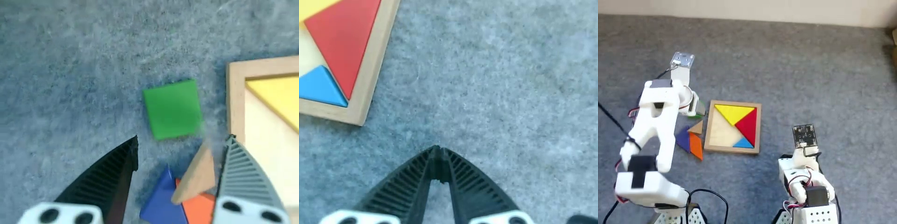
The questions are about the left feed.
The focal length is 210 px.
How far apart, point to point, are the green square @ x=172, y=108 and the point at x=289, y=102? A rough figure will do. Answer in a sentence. Taking depth into account, the green square @ x=172, y=108 and the point at x=289, y=102 are 3 in apart.
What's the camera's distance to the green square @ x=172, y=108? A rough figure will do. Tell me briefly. The depth of the green square @ x=172, y=108 is 5 in.
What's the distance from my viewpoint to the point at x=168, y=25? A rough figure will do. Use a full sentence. The camera's distance to the point at x=168, y=25 comes out to 5 in.
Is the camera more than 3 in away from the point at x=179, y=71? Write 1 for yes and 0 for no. 1
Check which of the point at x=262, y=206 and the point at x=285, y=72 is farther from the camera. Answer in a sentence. Of the point at x=262, y=206 and the point at x=285, y=72, the more remote from the camera is the point at x=285, y=72.
